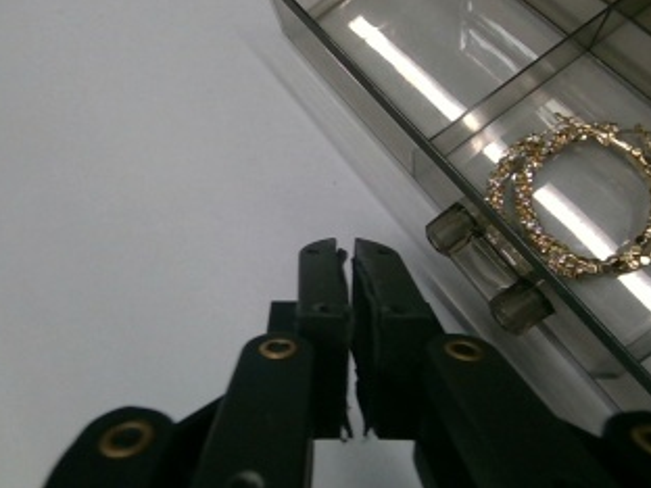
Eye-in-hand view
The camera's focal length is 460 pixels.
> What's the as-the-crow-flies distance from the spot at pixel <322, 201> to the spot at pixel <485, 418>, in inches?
My estimate is 4.0 in.
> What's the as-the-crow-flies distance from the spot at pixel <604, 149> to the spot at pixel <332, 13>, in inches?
My estimate is 4.0 in.
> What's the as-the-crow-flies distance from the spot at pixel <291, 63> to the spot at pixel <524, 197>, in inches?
My estimate is 3.6 in.
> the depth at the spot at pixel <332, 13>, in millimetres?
It's 168 mm away.
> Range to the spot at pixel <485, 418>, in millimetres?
I'd say 54 mm.
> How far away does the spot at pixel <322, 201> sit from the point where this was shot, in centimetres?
I'd say 14.7 cm.
